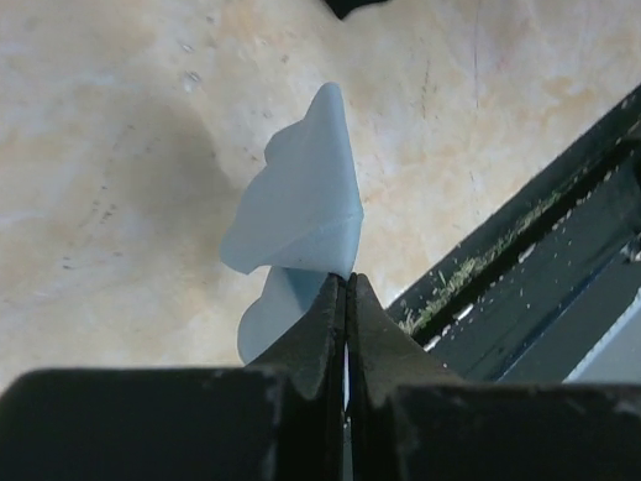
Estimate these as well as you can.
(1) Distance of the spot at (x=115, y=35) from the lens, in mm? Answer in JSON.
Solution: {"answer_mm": 201}
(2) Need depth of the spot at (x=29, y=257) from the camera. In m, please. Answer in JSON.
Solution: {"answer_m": 0.206}
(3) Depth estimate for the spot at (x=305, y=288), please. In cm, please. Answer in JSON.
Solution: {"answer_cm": 16.3}
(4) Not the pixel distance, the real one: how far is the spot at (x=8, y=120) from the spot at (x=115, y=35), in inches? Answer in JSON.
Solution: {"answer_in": 2.1}
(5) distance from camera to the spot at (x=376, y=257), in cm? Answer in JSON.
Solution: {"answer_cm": 27.9}
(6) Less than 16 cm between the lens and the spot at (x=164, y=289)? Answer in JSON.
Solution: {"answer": false}
